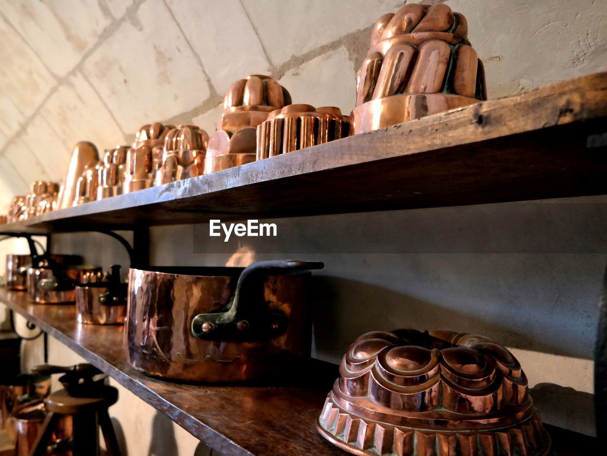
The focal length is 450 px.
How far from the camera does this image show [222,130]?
626 mm

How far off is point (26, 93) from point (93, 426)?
1.54 m

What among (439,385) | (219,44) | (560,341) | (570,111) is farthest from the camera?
(219,44)

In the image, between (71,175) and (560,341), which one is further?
(71,175)

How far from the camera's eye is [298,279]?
0.64m

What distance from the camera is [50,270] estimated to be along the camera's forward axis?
5.12ft

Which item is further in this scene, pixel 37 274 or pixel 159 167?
pixel 37 274

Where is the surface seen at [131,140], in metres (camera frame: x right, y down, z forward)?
(-0.61, -0.31, 1.60)

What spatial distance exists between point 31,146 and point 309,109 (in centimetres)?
245

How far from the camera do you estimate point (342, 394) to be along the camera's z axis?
43 cm

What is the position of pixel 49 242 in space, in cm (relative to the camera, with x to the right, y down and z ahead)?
(-157, 9, 278)

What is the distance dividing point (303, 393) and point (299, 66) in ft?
1.99

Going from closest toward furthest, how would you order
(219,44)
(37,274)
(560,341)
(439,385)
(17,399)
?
(439,385)
(560,341)
(219,44)
(37,274)
(17,399)

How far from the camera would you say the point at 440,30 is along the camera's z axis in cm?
41

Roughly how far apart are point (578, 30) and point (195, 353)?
598 millimetres

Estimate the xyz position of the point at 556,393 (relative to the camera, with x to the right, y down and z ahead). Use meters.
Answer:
(0.29, 0.19, 0.52)

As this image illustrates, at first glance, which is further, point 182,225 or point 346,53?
point 182,225

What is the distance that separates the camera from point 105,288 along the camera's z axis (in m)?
1.15

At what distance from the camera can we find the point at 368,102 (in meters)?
0.42

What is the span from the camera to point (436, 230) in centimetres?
63

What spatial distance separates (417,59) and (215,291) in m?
0.38

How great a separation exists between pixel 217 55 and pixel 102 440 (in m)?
1.65

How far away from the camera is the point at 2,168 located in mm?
3282
